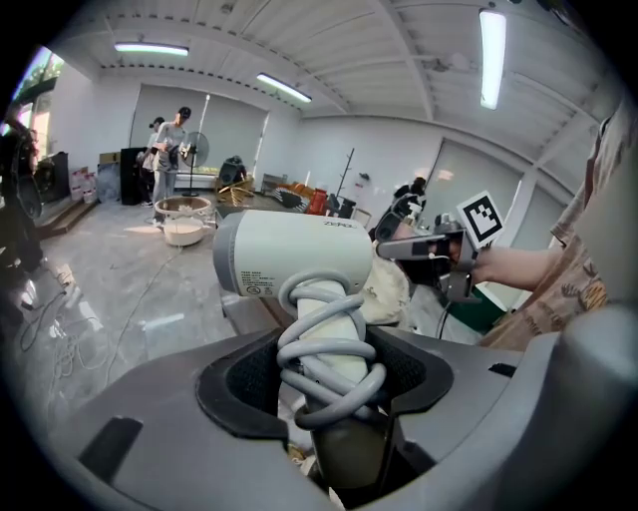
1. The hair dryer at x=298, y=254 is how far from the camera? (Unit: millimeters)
77 mm or so.
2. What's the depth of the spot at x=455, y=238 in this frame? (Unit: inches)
Close to 7 in.
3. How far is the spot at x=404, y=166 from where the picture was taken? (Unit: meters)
It's about 2.52 m away.
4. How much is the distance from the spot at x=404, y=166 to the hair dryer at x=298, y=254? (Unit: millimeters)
3384 mm or so.
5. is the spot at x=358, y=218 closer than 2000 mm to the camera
No
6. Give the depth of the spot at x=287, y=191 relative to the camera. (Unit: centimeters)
About 398 cm from the camera.
